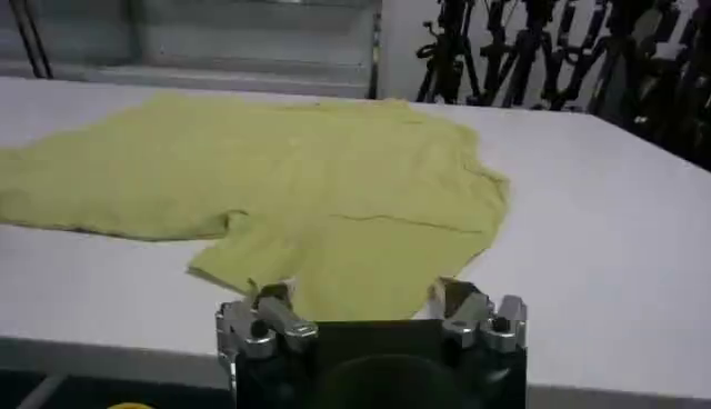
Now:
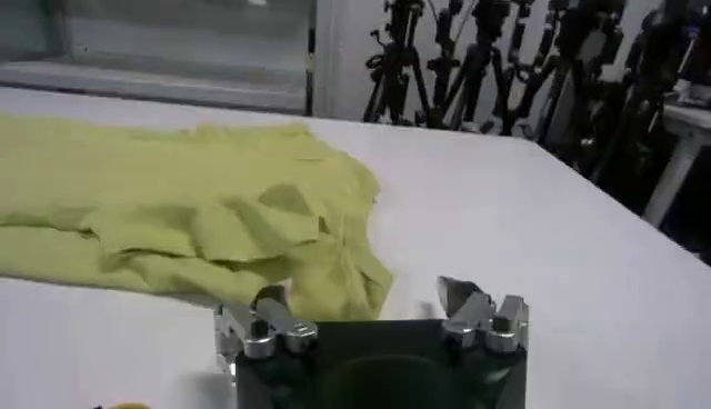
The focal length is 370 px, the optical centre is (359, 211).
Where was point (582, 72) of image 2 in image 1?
[635, 51]
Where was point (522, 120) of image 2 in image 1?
[571, 102]
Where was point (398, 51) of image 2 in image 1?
[452, 40]
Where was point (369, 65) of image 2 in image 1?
[420, 54]
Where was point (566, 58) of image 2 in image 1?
[618, 38]
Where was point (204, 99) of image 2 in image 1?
[275, 92]
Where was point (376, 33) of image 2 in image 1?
[429, 24]
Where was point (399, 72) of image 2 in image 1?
[453, 60]
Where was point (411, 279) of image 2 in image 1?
[526, 211]
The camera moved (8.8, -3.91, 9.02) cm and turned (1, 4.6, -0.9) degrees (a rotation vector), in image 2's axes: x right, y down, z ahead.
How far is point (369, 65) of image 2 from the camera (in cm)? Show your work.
Match in image 1: (420, 54)
Lens distortion: small
Corrected for the turn = (420, 54) rotated by (-1, -4.6, 0.9) degrees = (392, 64)
Shift in x = 392 - 369 = 23 px
Pixels from centre = 392 - 359 = 33 px
Depth = (focal length · move right - pixels from centre · move ahead) / shift = (370 · 8.8 - 33 · 9.02) / 23 = (3256 - 297.66) / 23 = 2958.34 / 23 = 128.6 cm
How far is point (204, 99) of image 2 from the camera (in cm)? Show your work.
Match in image 1: (275, 92)
Lens distortion: small
Corrected for the turn = (275, 92) rotated by (-1, -4.6, 0.9) degrees = (246, 95)
Shift in x = 246 - 204 = 42 px
Pixels from centre = 246 - 359 = -113 px
Depth = (focal length · move right - pixels from centre · move ahead) / shift = (370 · 8.8 - (-113) · 9.02) / 42 = (3256 - (-1019.26)) / 42 = 4275.26 / 42 = 101.8 cm
